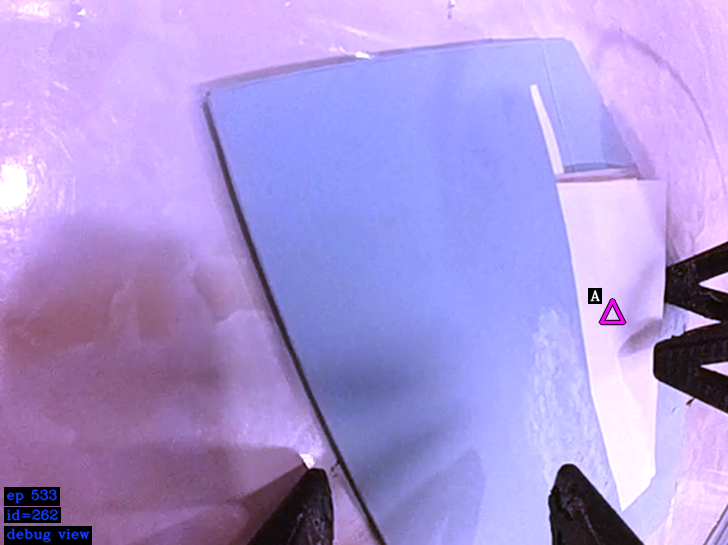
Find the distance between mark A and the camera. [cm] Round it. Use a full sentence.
Looking through the camera, mark A is about 17 cm away.

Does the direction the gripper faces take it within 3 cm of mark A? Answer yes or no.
no

